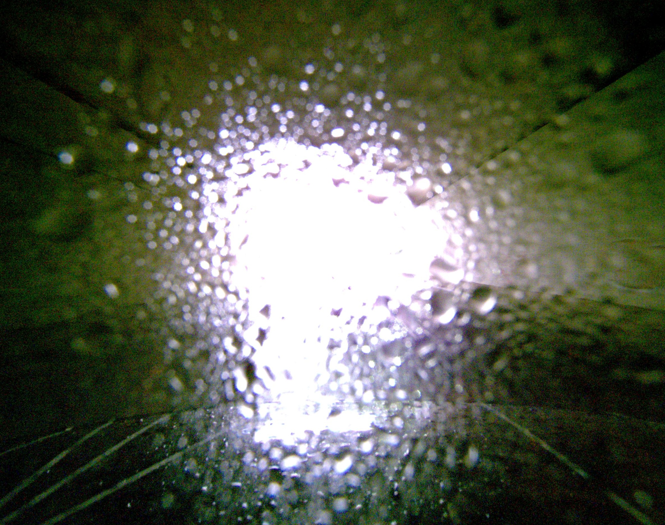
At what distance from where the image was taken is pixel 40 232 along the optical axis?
20.0 feet

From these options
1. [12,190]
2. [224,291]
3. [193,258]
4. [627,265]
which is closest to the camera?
[12,190]

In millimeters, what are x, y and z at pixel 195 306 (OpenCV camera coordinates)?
(-4704, 1505, 9499)

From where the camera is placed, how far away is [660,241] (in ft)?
20.0

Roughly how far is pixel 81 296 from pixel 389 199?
20863 millimetres

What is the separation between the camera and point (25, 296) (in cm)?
582

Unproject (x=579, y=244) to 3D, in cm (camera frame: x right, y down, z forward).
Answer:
(771, -56, 825)

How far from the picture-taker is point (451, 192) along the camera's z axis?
1786 cm

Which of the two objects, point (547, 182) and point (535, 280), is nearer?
point (547, 182)

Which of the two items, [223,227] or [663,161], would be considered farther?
[223,227]

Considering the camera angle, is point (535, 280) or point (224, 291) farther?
point (224, 291)

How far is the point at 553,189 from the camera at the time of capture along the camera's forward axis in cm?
921

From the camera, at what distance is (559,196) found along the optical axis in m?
8.96

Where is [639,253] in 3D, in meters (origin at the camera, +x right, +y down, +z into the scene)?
(7.65, -0.23, 6.54)

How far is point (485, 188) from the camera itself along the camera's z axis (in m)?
13.7

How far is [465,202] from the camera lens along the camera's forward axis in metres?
15.9

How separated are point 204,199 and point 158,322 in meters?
7.81

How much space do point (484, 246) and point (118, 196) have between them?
1532 cm

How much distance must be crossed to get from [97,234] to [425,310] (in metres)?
9.65

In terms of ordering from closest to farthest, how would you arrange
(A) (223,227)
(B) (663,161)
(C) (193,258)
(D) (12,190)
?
(D) (12,190) → (B) (663,161) → (C) (193,258) → (A) (223,227)

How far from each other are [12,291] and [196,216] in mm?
7415

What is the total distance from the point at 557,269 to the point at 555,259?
379 mm

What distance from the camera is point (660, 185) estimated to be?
19.9ft
